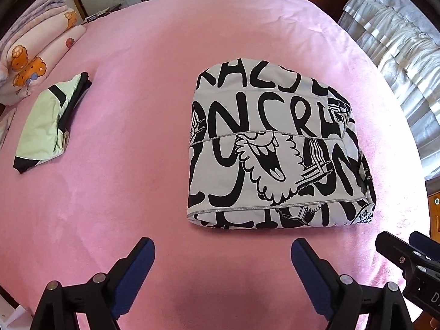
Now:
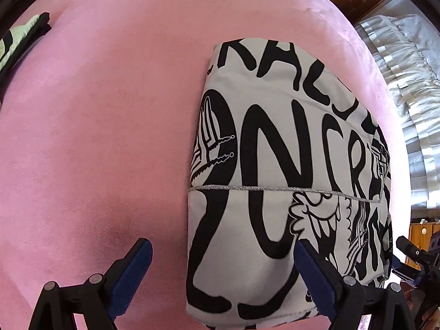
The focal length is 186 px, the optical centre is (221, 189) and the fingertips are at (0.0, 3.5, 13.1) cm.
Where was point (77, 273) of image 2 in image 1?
[130, 209]
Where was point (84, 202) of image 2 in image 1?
[134, 171]
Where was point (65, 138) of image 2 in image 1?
[121, 142]
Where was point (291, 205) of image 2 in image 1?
[236, 141]
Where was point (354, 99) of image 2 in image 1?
[296, 76]
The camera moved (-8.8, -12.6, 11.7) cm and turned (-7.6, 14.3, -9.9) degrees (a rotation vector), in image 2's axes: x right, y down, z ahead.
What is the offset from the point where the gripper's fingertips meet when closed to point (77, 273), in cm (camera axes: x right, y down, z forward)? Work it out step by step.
In image 1: (130, 209)
Lens distortion: too large to triangulate
Depth by eye ~ 14.2 cm
Right of the camera ~ -15.8 cm
Down from the camera ~ 9.3 cm
Offset = (right, down, depth) - fingertips = (-15.8, 9.3, 14.2) - (0.0, 3.5, 13.1) = (-15.8, 5.8, 1.1) cm
Between the fingers? no
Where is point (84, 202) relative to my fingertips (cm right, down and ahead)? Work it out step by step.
In image 1: (134, 171)
Lens distortion: too large to triangulate
Depth by eye ~ 15.8 cm
Right of the camera ~ -14.5 cm
Down from the camera ~ 1.4 cm
Offset = (right, down, depth) - fingertips = (-14.5, 1.4, 15.8) - (0.0, 3.5, 13.1) = (-14.5, -2.1, 2.7) cm
Between the fingers? no
